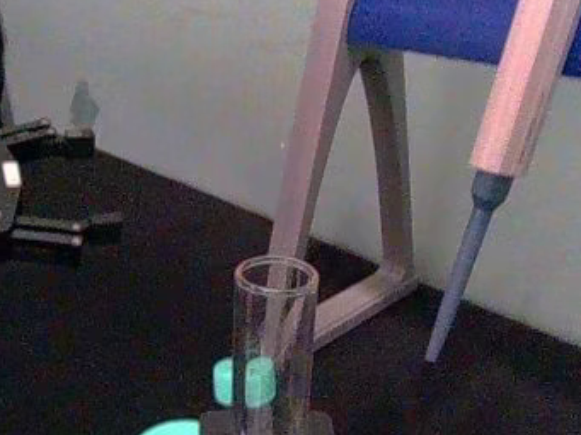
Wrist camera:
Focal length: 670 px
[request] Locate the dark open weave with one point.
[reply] not in view
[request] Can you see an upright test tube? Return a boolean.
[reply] true
